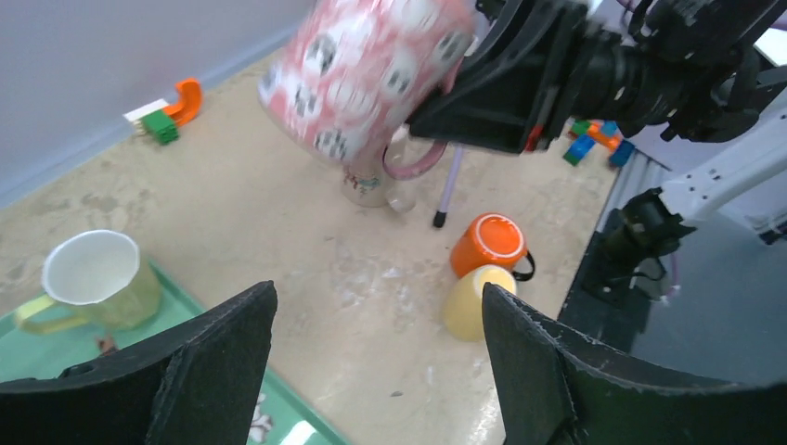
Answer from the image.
If you ran np.flipud on the photo, which side would the handle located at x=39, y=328 appear on, left or right?
=> left
Measuring the gap starting at the gripper and ending at the handle, which direction would the ruler point, from the camera's view, left or right?
=> left
In the camera image, does the yellow mug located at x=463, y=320 fail to be on the gripper's right?
=> no
